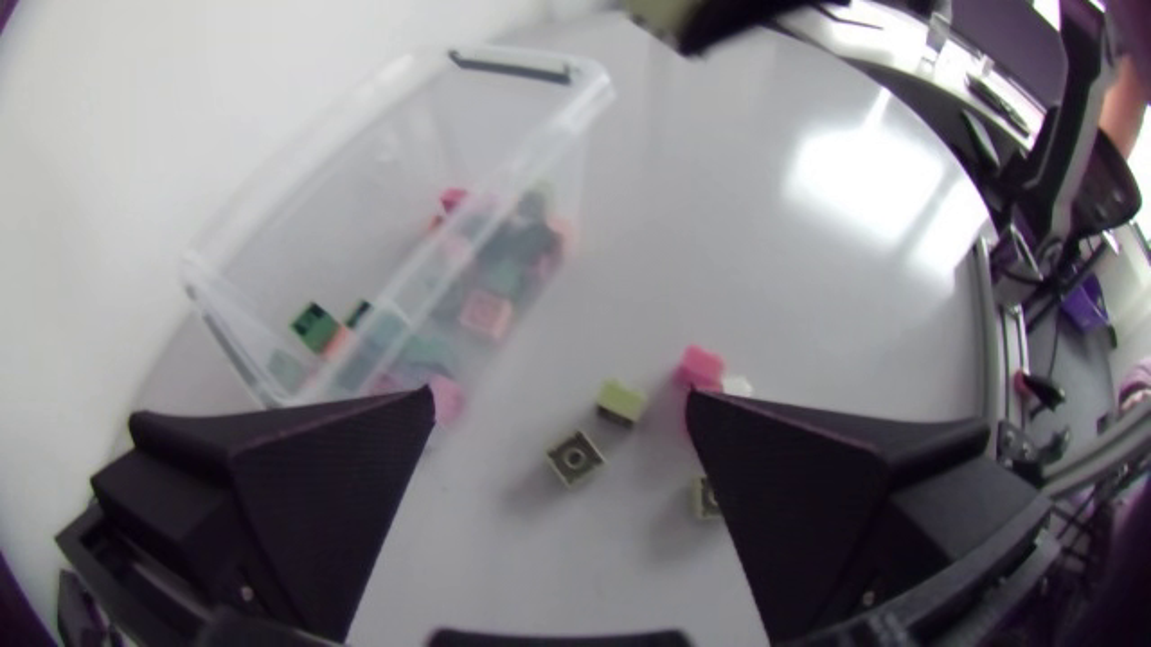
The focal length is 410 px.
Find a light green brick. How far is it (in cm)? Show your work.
Position in the image: (619, 403)
Edge pixels: (598, 392), (639, 412)
Span in the image = sqrt((639 - 598)^2 + (412 - 392)^2) = 46 px
True span: about 3.1 cm
Depth = focal length * true span / span in the image = 410 * 3.1 / 46 = 27.6 cm
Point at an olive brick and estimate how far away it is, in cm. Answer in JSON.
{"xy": [576, 457], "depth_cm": 26.6}
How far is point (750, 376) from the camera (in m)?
0.30
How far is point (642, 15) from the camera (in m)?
0.14
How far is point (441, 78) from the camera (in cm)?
31.5
